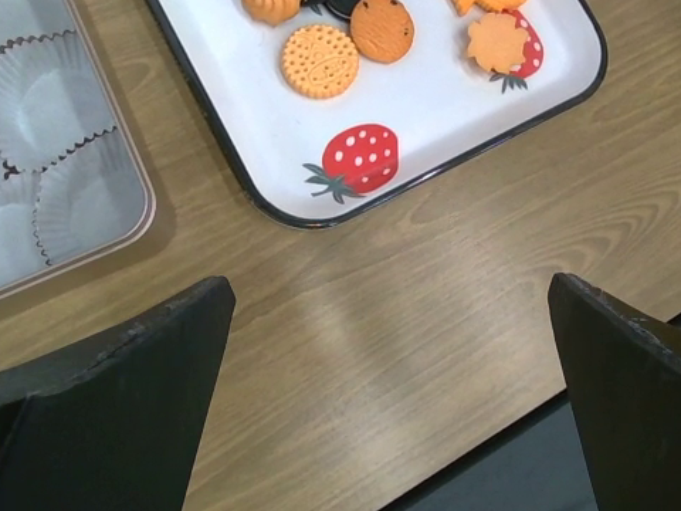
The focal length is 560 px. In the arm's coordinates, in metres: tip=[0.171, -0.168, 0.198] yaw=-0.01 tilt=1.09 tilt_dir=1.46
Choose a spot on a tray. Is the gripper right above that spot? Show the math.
Tray: pixel (439, 111)
Going straight down, the gripper lands at: (333, 313)
Offset right in the image ≈ 0.067 m
Offset up in the image ≈ 0.131 m
Image right, in the arm's axes = (cos(yaw), sin(yaw)) = (cos(-0.01), sin(-0.01)) = (1.000, -0.010)
Image up, in the arm's axes = (-sin(yaw), cos(yaw)) = (0.010, 1.000)
Move = offset right · image right + offset up · image up = 0.067 · (1.000, -0.010) + 0.131 · (0.010, 1.000) = (0.068, 0.130) m
Target = tip + move = (0.171, -0.168) + (0.068, 0.130) = (0.239, -0.038) m
Distance to move = √(0.068² + 0.130²) = 0.147 m
Lined up (within 0.02 m)? 0.147 ≥ 0.02, so no
